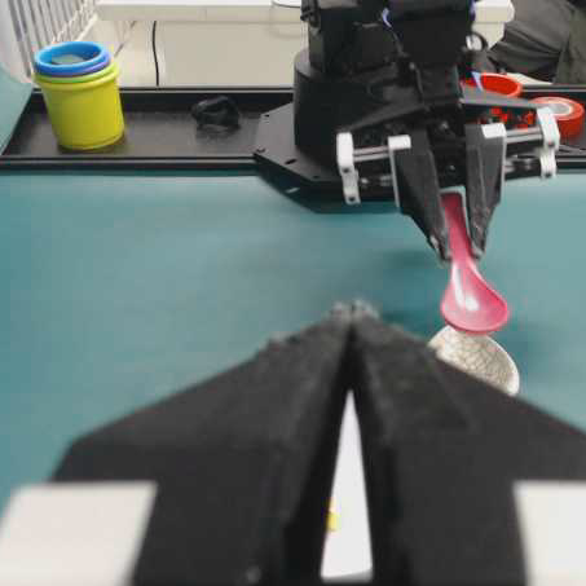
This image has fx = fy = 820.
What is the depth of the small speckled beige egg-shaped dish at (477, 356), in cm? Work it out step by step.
Actual size ≈ 6.0 cm
Edge pixels: (437, 333), (519, 375)
Apparent size = √((519 − 437)² + (375 − 333)²) = 92 px
Distance from the camera = focal length × actual size ÷ apparent size = 820 × 6.0 ÷ 92 = 53.5 cm
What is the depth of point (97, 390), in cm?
53.4
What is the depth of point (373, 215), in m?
0.703
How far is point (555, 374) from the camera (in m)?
0.545
